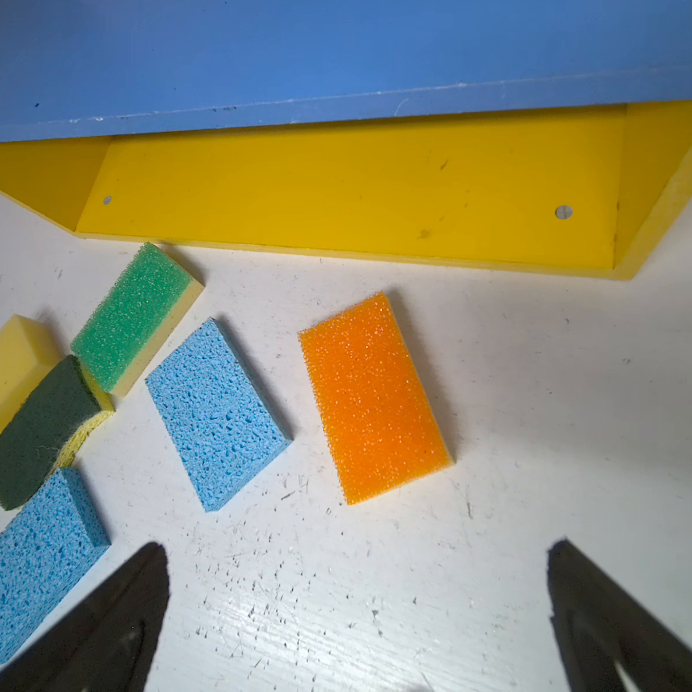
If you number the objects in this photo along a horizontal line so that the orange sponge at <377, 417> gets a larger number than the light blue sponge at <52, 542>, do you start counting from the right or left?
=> left
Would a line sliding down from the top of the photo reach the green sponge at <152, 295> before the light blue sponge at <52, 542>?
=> yes
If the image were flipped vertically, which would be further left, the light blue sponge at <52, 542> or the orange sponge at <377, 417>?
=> the light blue sponge
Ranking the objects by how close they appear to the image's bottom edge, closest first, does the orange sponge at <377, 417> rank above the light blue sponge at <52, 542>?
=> no
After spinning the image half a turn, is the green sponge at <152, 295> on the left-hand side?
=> no
